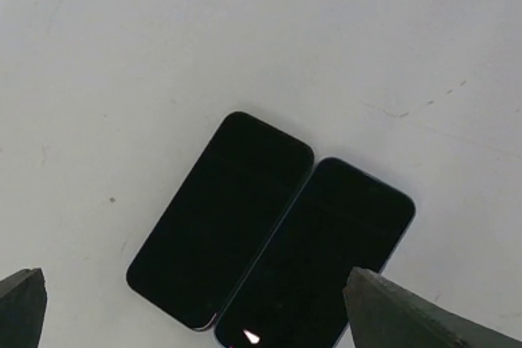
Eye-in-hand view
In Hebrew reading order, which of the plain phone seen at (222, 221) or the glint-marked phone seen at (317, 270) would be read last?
The plain phone.

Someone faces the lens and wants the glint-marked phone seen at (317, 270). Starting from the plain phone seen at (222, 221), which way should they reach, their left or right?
Left.

